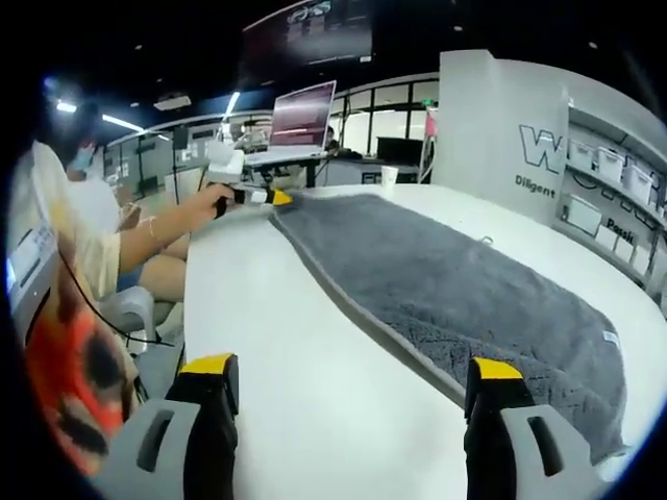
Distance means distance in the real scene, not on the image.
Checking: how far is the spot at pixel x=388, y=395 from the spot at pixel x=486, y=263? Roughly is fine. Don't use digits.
eleven inches
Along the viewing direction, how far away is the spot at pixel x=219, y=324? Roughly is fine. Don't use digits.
seven inches
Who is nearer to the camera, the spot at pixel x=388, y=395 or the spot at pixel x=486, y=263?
the spot at pixel x=388, y=395
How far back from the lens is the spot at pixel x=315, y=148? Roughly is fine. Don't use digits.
twenty-four inches
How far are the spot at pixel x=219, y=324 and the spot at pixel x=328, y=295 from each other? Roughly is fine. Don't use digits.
five inches
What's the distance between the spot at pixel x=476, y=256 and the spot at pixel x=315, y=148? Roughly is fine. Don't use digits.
twenty-one inches
